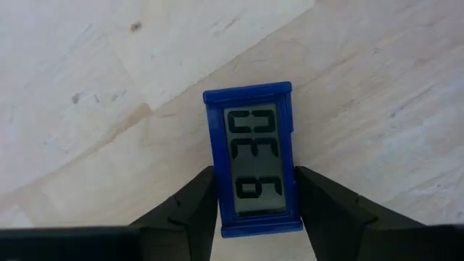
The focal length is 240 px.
Hey, how wide's the small blue clock?
32 mm
how long the small blue clock is?
60 mm
What depth does the camera see the small blue clock at?
96 mm
